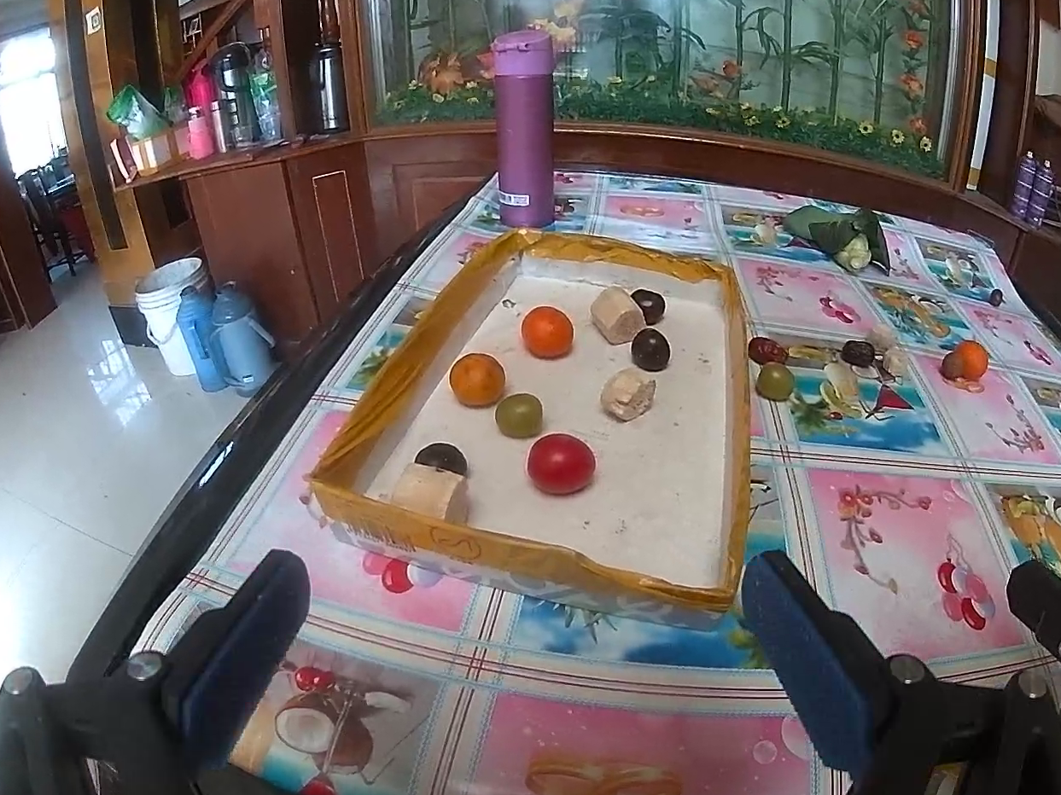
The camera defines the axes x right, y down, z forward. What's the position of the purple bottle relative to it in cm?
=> (0.1, -28.6, 49.7)
